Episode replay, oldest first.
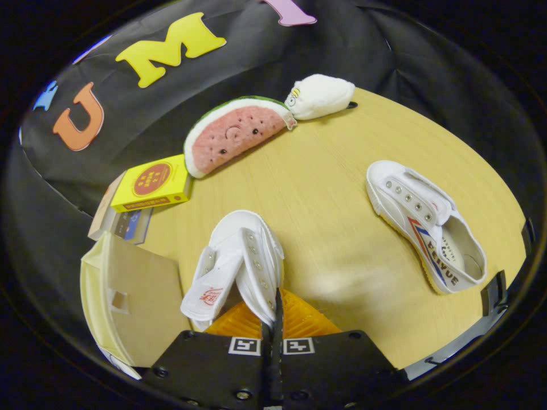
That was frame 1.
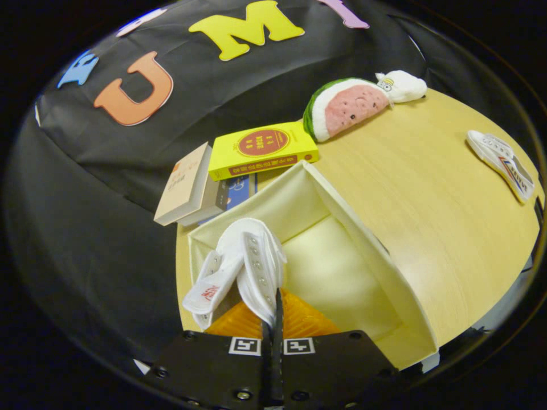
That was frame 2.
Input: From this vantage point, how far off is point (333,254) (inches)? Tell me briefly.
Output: Point (333,254) sits 10.7 inches from the camera.
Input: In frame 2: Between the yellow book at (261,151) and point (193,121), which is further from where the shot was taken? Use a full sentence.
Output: Between point (193,121) and the yellow book at (261,151), the more distant from the lens is point (193,121).
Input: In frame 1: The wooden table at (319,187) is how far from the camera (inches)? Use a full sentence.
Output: The camera is separated from the wooden table at (319,187) by 12.0 inches.
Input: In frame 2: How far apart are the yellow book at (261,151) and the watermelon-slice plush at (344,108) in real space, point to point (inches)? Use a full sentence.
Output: The direct distance between the yellow book at (261,151) and the watermelon-slice plush at (344,108) works out to 9.4 inches.
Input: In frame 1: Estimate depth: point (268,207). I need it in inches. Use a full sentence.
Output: From where the picture was taken, point (268,207) is about 12.6 inches away.
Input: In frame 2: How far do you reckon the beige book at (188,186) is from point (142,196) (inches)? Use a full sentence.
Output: From the beige book at (188,186) to point (142,196) it is 19.1 inches.
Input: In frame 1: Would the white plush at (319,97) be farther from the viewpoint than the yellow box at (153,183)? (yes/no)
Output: no
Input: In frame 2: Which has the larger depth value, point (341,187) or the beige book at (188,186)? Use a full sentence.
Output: For point (341,187) versus the beige book at (188,186), the deeper object is the beige book at (188,186).
